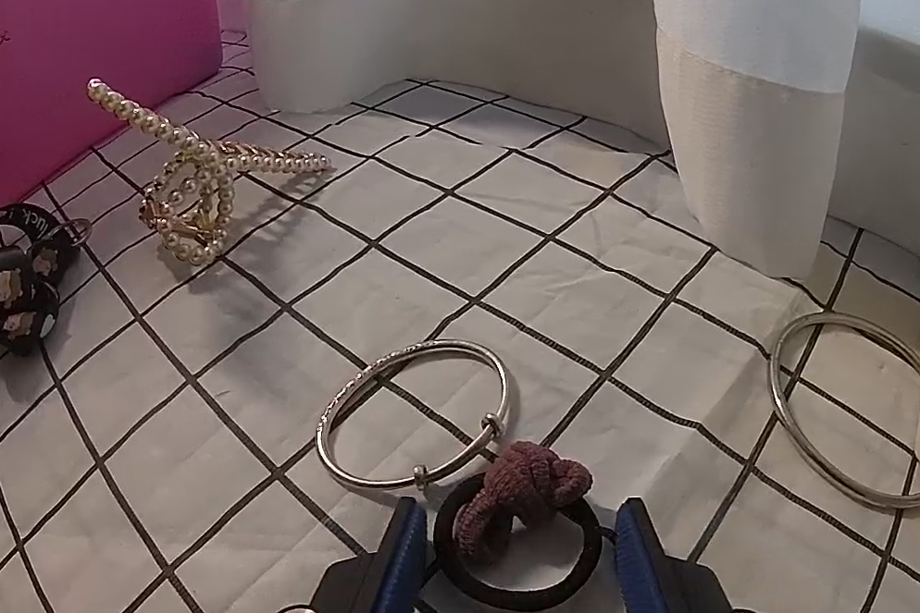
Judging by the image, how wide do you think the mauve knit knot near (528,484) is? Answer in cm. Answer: Roughly 1.7 cm.
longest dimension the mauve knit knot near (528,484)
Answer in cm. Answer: Roughly 2.9 cm.
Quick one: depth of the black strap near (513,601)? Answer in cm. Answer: Roughly 11.4 cm.
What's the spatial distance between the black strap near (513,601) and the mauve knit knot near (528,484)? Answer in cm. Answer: Roughly 2.6 cm.
